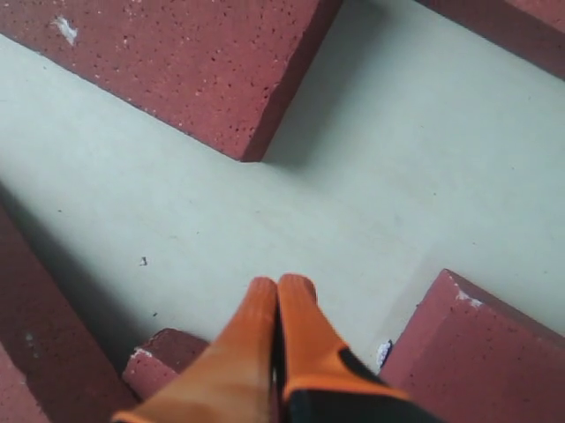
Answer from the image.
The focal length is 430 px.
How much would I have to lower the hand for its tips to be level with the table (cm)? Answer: 15.0 centimetres
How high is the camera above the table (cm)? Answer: 26.6 centimetres
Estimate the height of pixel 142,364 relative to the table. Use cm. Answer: 4.8 centimetres
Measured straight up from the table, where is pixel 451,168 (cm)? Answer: 0.0 centimetres
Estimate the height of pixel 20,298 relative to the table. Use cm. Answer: 6.0 centimetres
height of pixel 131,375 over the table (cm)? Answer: 4.9 centimetres
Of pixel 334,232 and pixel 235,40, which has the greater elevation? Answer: pixel 235,40
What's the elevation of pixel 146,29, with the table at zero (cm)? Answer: 5.2 centimetres
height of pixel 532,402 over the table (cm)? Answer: 4.7 centimetres
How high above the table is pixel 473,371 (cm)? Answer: 4.7 centimetres
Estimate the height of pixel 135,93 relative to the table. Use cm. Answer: 5.2 centimetres
